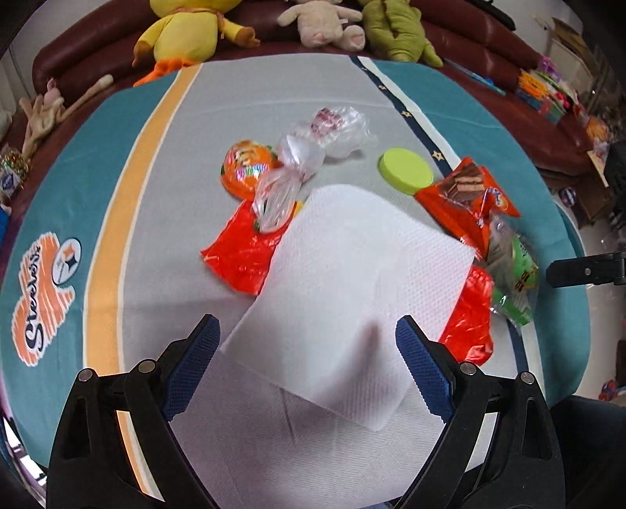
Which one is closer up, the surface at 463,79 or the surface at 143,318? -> the surface at 143,318
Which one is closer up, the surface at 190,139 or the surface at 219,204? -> the surface at 219,204
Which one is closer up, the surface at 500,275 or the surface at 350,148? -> the surface at 500,275
